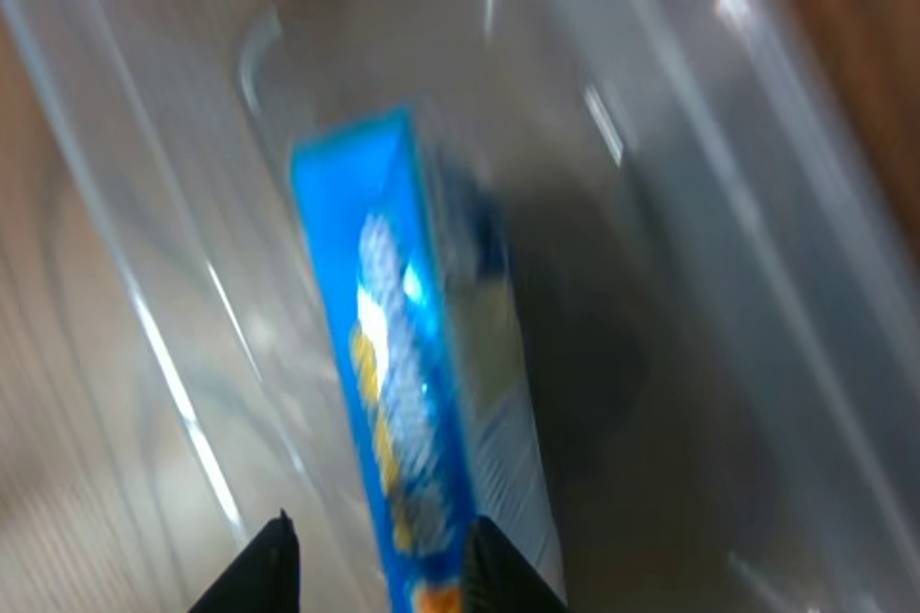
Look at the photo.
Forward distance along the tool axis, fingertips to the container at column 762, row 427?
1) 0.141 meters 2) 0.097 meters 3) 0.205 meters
2

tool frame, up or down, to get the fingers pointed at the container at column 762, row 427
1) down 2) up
1

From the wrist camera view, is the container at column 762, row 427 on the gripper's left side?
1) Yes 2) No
2

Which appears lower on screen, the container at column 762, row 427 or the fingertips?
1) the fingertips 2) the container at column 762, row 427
1

